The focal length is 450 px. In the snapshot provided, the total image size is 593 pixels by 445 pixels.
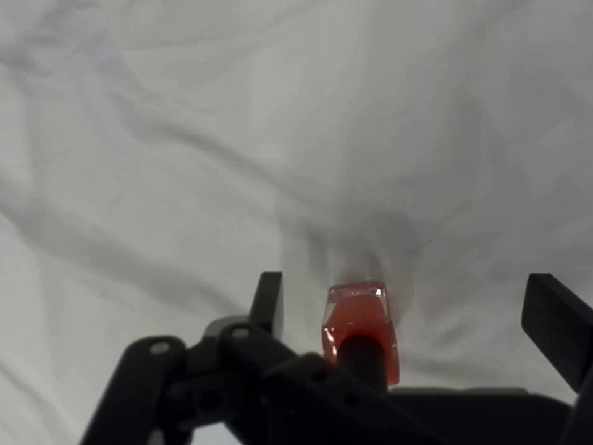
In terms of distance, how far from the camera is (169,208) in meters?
0.211

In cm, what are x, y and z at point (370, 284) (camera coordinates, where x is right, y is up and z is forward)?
(3.4, -2.8, 20.4)

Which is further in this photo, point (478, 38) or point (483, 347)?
point (483, 347)

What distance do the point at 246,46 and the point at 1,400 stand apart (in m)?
0.220

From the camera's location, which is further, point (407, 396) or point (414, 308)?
point (414, 308)

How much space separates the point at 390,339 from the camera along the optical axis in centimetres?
16.7

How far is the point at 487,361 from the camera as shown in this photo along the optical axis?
206mm

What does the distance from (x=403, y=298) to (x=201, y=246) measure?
96mm

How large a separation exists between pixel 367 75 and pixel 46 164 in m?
0.151

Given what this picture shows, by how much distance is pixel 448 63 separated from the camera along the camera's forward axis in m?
0.183

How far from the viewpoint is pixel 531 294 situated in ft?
0.498

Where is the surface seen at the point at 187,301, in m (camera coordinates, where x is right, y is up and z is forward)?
(-0.052, -0.038, 0.219)

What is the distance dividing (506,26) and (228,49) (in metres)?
0.113

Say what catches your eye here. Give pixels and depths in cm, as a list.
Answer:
- orange-red nail polish bottle (357,316): 17.5 cm

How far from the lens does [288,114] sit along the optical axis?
0.640 feet

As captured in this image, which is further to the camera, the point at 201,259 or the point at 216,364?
the point at 201,259

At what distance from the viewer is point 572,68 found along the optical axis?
177 mm

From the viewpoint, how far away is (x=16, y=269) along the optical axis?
0.747 feet
